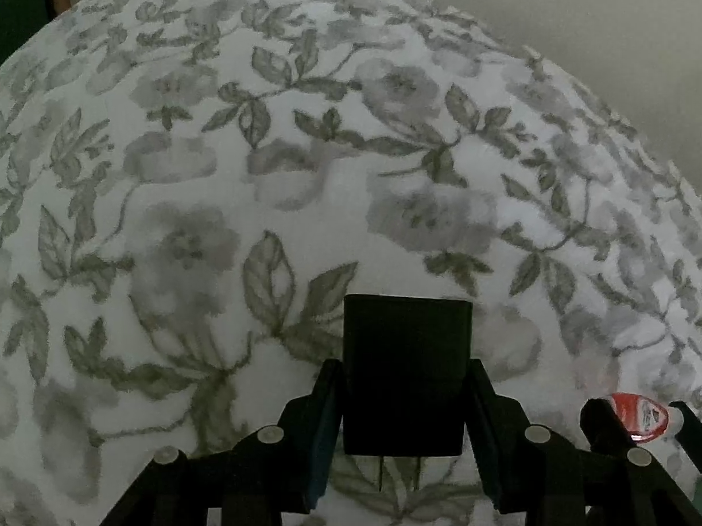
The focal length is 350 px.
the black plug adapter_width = 0.037 metres.
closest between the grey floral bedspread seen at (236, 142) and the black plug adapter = The black plug adapter.
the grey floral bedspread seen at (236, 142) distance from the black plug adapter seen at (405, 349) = 0.159 metres.
